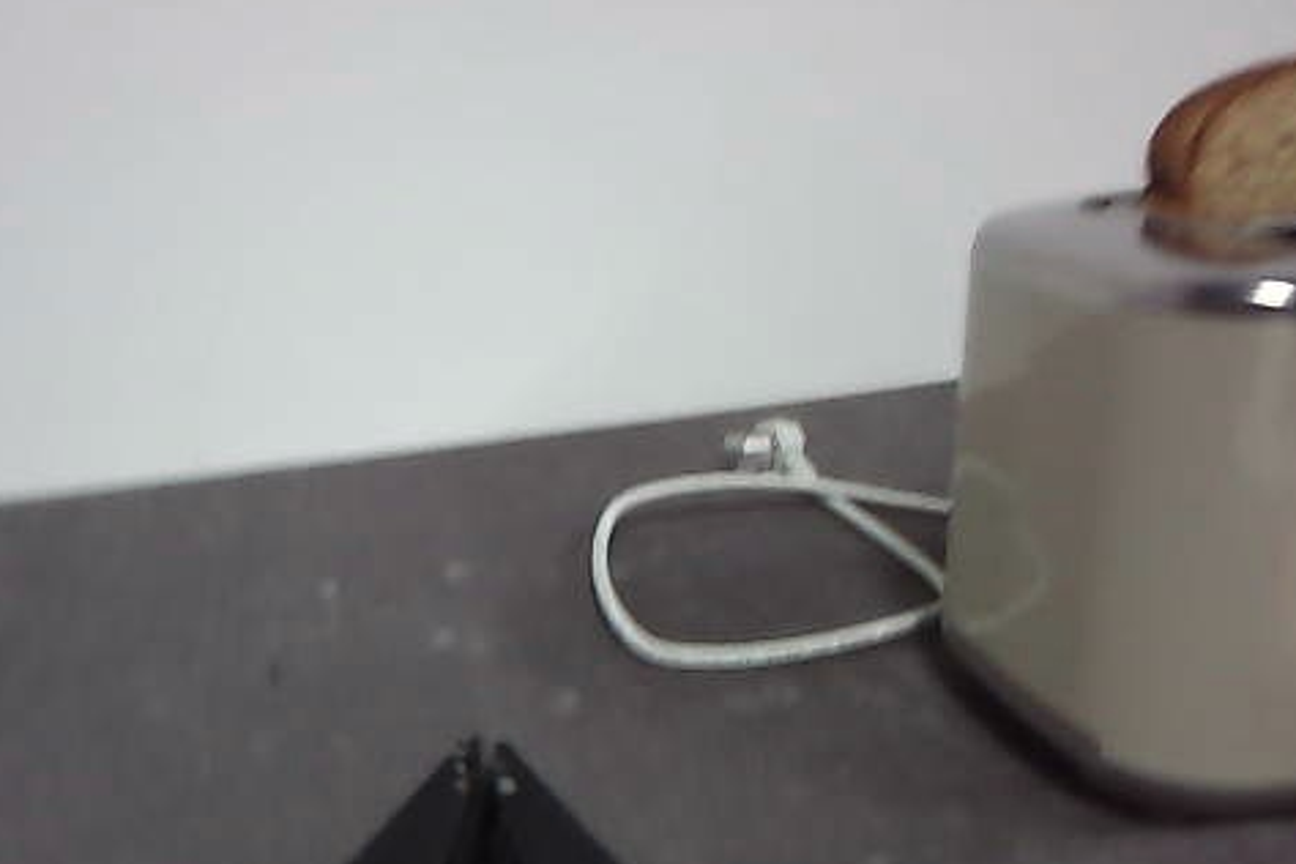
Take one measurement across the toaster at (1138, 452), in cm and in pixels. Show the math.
Physical size ~ 20.2 cm
Opposite edges: (1138, 195), (1138, 788)
Size in pixels = 788 - 195 = 593 px
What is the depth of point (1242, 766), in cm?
38.3
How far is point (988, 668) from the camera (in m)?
0.45
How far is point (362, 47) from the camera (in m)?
0.71
